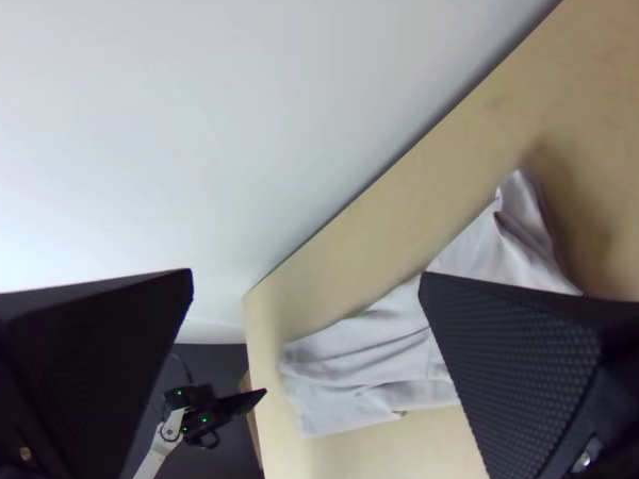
Input: how far away is the point at [589, 158] from the camera in this shot
Output: Around 27.4cm.
Input: I'd like to know the distance between the point at [178, 294] and the point at [246, 432].
Output: My estimate is 195.4cm.
Input: What's the distance to the point at [529, 167] from the camera position?
Output: Approximately 33.7cm.
Input: What's the distance between the point at [275, 402] and the point at [529, 167]?
Output: Roughly 76.9cm.
Input: So how far away from us is the point at [439, 117] in this picture?
Output: 49.6cm or so.
